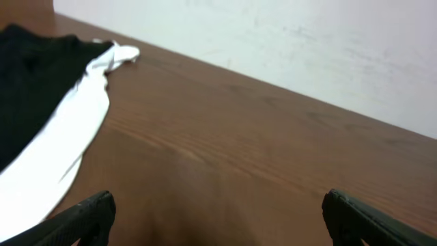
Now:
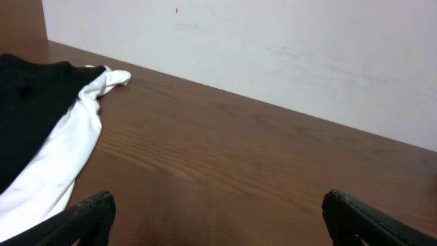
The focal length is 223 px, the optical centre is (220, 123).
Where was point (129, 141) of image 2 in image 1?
[137, 119]
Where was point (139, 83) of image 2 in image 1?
[148, 60]
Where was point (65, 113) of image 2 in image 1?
[73, 87]
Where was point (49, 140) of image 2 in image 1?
[56, 114]
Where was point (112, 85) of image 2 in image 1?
[120, 61]
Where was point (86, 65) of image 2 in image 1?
[94, 39]
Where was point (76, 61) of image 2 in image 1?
[84, 34]
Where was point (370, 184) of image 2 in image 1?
[382, 174]
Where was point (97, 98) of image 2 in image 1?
[105, 74]
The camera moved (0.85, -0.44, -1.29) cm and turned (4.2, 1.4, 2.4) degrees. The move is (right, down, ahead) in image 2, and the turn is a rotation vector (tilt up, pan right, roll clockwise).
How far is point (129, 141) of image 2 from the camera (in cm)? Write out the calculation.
Same point in image 1: (137, 119)
Lens distortion: small
With the camera's turn undone = (137, 119) rotated by (-4.2, -1.4, -2.4) degrees = (131, 139)
Parallax in x = 131 - 129 = 2 px, too small to triangulate
Estimated depth: about 35.5 cm
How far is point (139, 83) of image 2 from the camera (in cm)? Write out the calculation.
Same point in image 1: (148, 60)
Lens distortion: small
With the camera's turn undone = (148, 60) rotated by (-4.2, -1.4, -2.4) degrees = (141, 80)
Parallax in y = 80 - 83 = -3 px, too small to triangulate
Estimated depth: about 53.9 cm
